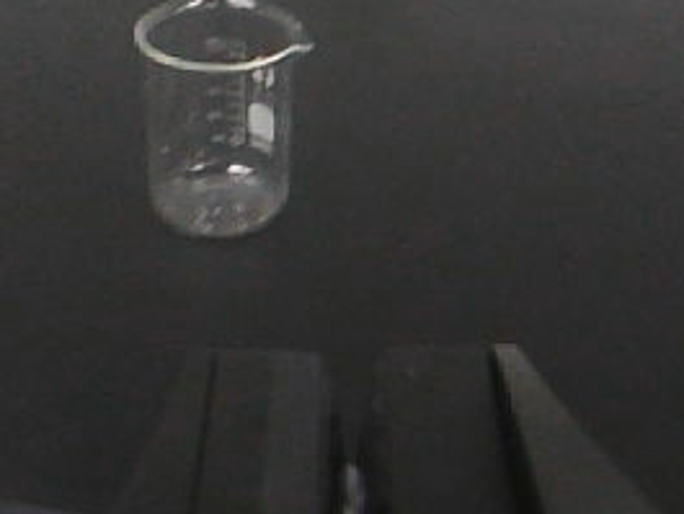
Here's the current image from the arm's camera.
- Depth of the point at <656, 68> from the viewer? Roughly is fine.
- 31 inches
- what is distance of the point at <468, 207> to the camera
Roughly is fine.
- 26 inches
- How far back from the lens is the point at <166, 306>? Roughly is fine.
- 23 inches
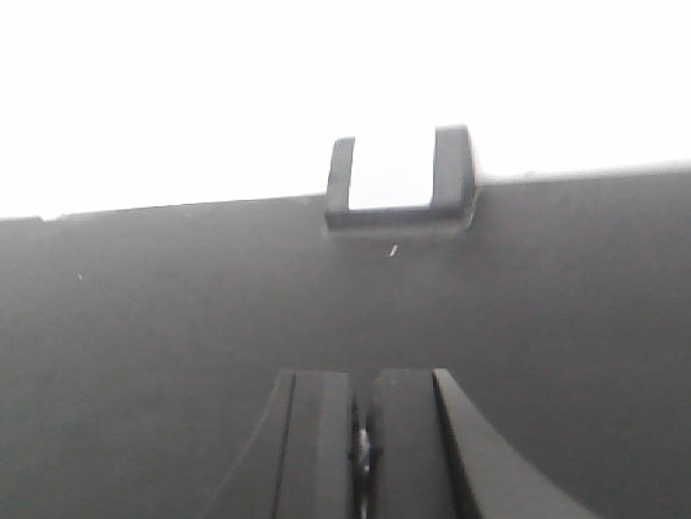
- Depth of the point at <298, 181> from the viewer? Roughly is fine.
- 30 inches
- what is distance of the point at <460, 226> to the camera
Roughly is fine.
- 25 inches
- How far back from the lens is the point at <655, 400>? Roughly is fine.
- 16 inches
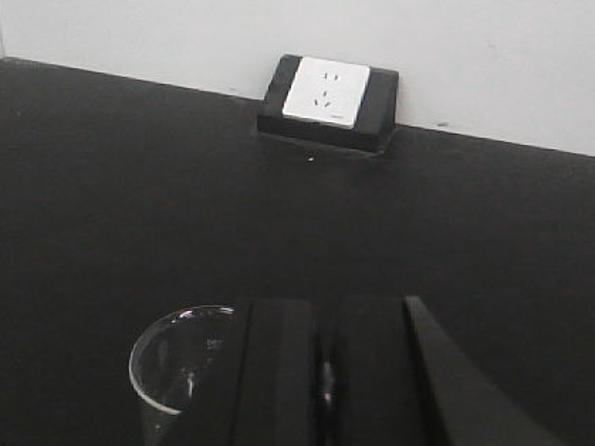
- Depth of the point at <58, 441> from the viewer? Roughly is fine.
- 17 inches
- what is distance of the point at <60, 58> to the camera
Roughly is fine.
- 39 inches
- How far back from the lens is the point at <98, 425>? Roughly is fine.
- 18 inches
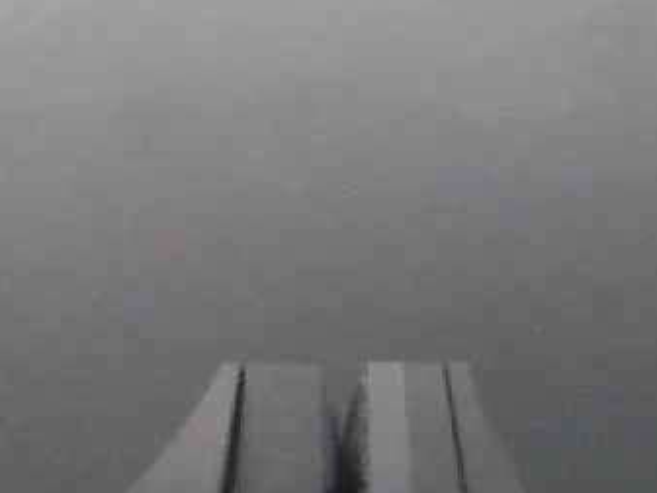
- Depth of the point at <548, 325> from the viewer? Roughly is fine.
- 12 inches
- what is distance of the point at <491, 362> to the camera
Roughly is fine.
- 13 inches
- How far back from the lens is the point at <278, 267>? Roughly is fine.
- 14 inches
